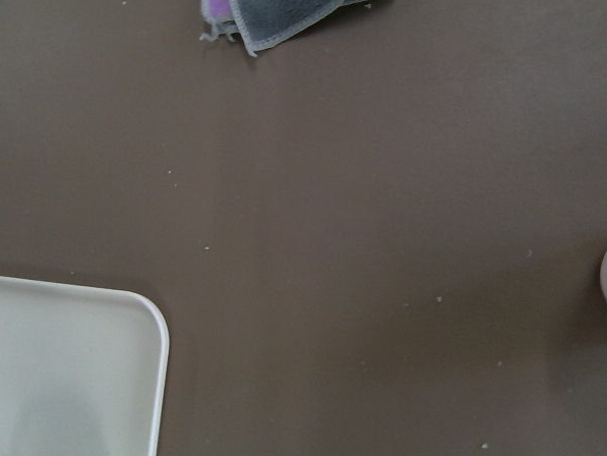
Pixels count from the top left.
* **distance from camera to the spot at pixel column 538, row 418 (centimeters):** 24.8
* **the spot at pixel column 159, row 432 to the spot at pixel column 278, row 6 dist (centimeters):** 28.9
* **the spot at pixel column 471, row 362 depth (centimeters):** 26.1
* **which nearer the spot at pixel column 397, row 276 vs the spot at pixel column 1, row 386:** spot at pixel column 397, row 276
* **depth at the spot at pixel column 278, row 6 (centimeters):** 30.8
